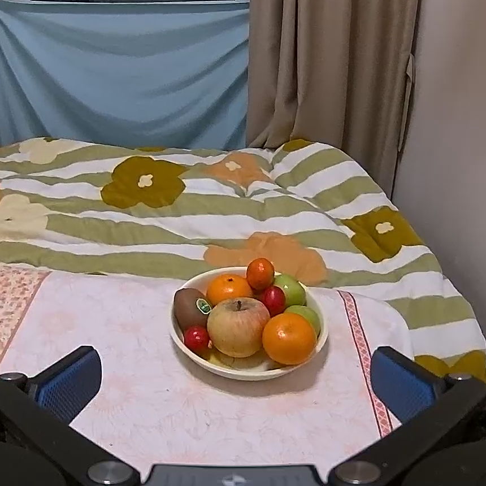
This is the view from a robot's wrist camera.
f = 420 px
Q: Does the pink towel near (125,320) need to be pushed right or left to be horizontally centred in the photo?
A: right
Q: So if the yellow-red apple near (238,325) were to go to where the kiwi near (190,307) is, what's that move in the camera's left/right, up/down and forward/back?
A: left 57 millimeters, then up 14 millimeters, then forward 48 millimeters
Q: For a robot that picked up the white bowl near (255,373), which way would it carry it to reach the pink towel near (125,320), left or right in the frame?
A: left
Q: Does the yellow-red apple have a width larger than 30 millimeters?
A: yes
